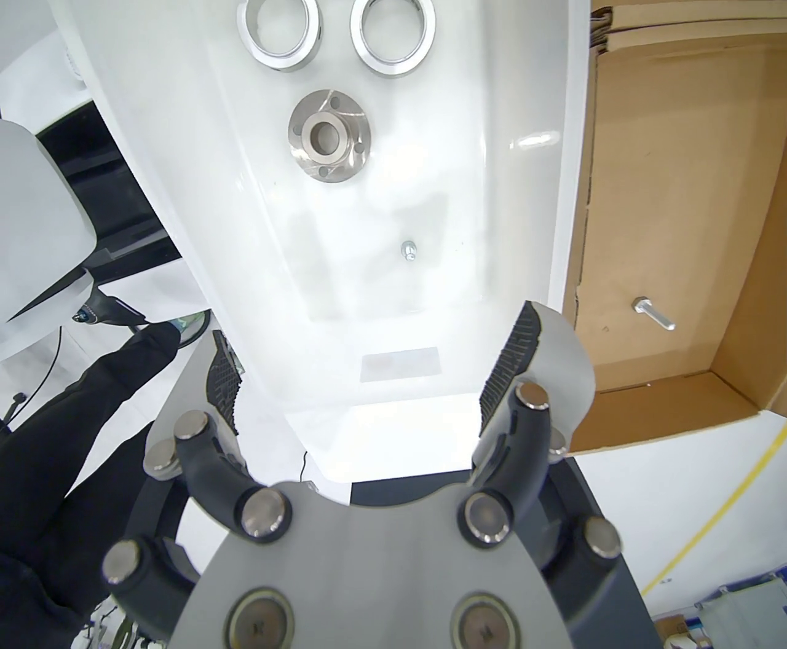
[request] Test: the flange width greater than 0.1 m? Answer yes or no.
[reply] No
[request] The flange at pixel [343, 157] and the open box at pixel [645, 185]: distance?
[reply] 0.225 m
[request] How far back from the lens is the small screw?
[reply] 0.239 m
[request] What is the distance between the camera and the flange?
[reply] 0.193 m
